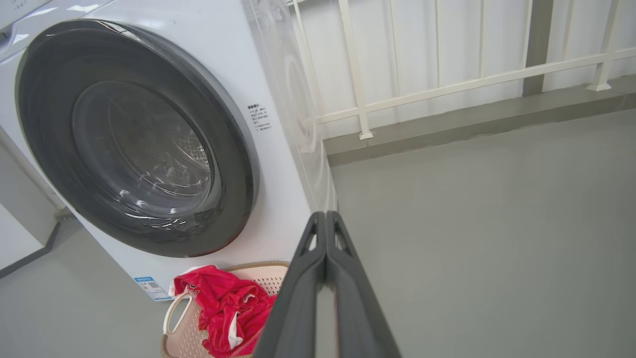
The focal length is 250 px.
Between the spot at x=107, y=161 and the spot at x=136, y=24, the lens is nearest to the spot at x=136, y=24.
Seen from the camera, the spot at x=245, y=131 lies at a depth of 0.418 meters.
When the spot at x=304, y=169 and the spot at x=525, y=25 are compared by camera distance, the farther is the spot at x=525, y=25.
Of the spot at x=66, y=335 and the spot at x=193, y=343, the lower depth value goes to the spot at x=193, y=343.
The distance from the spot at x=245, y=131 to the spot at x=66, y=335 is 0.967 meters.
